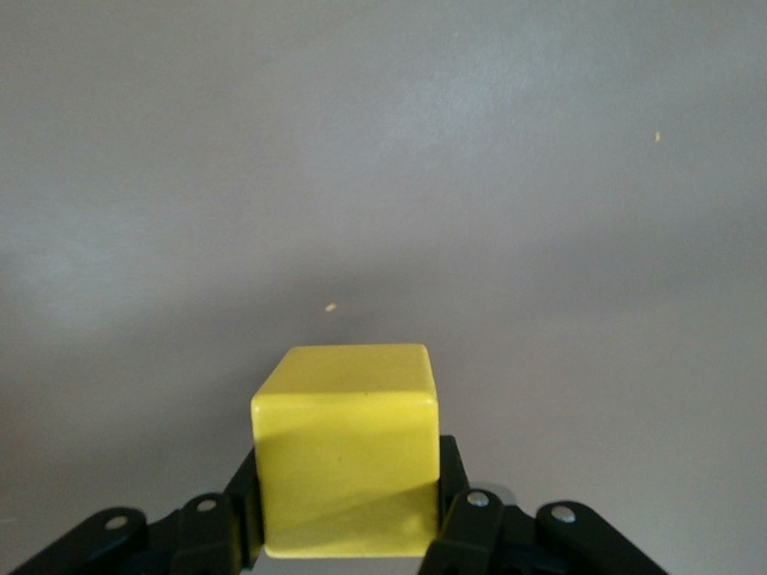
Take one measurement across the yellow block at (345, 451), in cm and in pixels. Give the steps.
Actual size ≈ 4.8 cm
Opposite edges: (256, 453), (437, 449)
Apparent size = sqrt((437 - 256)^2 + (453 - 449)^2) = 181 px
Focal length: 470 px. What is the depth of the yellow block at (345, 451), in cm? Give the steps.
Depth = focal length * actual size / apparent size = 470 * 4.8 / 181 = 12.5 cm
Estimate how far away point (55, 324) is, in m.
0.322
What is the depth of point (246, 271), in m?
0.311
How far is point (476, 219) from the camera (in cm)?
30.0
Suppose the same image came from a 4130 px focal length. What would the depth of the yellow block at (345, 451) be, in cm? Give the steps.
Depth = focal length * actual size / apparent size = 4130 * 4.8 / 181 = 109.5 cm
